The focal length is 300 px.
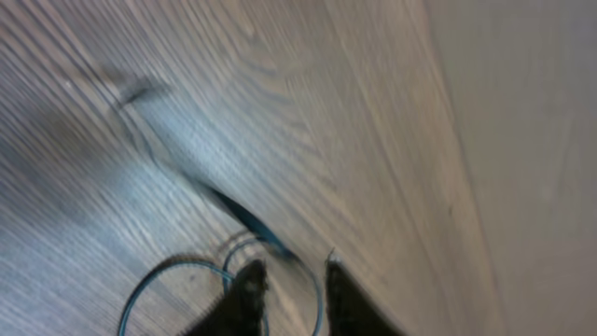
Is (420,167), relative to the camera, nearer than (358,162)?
No

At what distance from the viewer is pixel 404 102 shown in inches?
15.91

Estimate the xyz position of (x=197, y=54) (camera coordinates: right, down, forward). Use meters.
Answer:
(-0.082, -0.091, 0.242)

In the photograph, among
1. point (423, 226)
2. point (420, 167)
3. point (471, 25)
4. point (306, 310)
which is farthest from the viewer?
point (423, 226)

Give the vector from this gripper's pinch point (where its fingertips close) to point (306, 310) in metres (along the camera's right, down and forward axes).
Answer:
(0.009, 0.130, 0.255)

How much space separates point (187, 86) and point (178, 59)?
0.02m

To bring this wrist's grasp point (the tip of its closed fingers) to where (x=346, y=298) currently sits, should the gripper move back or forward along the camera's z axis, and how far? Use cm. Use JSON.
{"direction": "back", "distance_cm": 2.7}

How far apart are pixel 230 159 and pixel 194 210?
5.4 centimetres

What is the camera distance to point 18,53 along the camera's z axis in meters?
0.18

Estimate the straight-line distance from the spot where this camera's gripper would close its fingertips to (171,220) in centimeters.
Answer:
18.5

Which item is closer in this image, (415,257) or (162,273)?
(162,273)

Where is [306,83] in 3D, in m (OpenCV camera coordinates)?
(0.007, -0.086, 0.307)

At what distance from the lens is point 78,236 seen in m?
0.21

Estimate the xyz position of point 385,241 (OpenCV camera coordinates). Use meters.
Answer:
(0.120, 0.100, 0.420)

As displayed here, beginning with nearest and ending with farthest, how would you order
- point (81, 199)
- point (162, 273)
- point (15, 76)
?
point (15, 76) → point (81, 199) → point (162, 273)

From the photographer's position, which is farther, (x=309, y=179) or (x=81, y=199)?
(x=309, y=179)

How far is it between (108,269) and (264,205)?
13.6 cm

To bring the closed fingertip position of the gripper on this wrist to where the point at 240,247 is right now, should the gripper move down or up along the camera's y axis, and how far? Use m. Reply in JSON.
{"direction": "down", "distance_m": 0.041}

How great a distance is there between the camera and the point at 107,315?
22.9 centimetres

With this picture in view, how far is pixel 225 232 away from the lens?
277mm

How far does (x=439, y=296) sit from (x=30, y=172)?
1.933ft

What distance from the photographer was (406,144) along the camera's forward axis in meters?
0.42

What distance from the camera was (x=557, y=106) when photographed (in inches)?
14.84

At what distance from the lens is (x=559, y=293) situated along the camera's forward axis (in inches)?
22.54

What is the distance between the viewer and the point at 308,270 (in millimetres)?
343

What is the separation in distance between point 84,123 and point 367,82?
282mm

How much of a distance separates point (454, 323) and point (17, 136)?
2.317 ft
